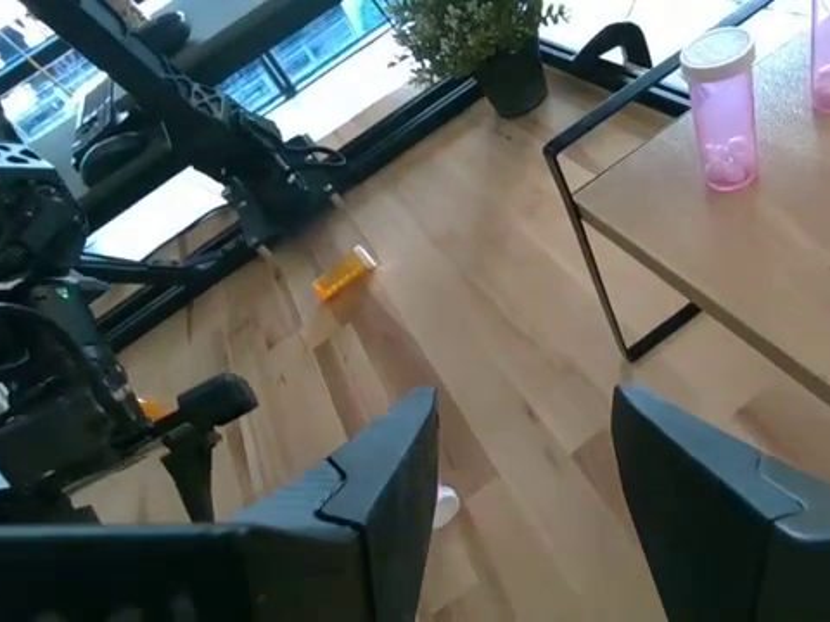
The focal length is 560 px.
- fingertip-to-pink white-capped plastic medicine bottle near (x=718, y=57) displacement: Right: 0.077 metres, up: 0.071 metres and forward: 0.131 metres
